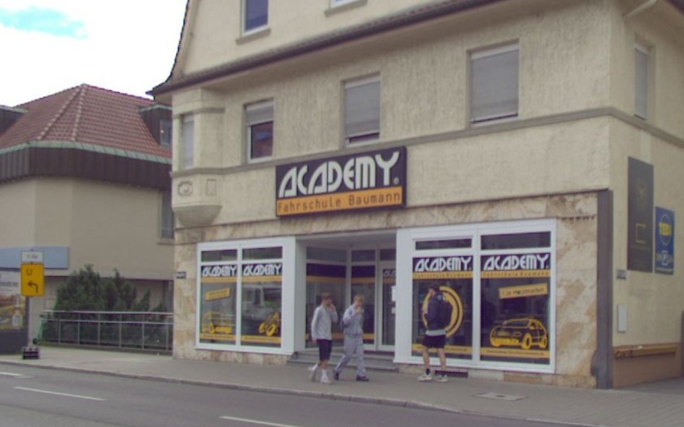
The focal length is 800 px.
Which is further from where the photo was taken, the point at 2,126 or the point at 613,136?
the point at 2,126

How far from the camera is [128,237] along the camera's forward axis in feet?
120

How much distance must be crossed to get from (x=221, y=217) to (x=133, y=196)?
17.3 m

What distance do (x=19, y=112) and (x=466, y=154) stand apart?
33.8 m

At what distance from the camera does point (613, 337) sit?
13.4m

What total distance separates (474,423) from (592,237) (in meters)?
4.71

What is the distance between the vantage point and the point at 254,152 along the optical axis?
68.7 ft

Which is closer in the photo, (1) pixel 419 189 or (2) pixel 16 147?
(1) pixel 419 189

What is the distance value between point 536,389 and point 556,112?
15.9ft

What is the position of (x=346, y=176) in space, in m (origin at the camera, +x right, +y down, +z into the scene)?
(0.11, -0.76, 17.74)

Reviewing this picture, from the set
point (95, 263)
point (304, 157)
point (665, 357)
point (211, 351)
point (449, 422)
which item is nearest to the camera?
point (449, 422)

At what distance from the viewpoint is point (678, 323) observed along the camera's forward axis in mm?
15753

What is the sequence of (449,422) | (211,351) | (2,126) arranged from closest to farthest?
(449,422) < (211,351) < (2,126)

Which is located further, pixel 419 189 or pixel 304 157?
pixel 304 157

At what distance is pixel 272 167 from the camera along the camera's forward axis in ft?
64.3

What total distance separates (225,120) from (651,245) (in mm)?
11172

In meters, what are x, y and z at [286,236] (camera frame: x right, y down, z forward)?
(-1.28, 0.53, 19.08)

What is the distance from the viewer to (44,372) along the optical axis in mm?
19775

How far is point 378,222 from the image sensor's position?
56.4ft

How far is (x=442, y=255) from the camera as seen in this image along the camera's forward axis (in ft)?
52.5

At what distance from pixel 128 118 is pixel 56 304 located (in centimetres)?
964

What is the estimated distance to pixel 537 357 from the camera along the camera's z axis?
14318mm

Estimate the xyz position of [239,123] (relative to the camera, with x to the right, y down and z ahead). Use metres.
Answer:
(-2.56, -2.19, 20.74)
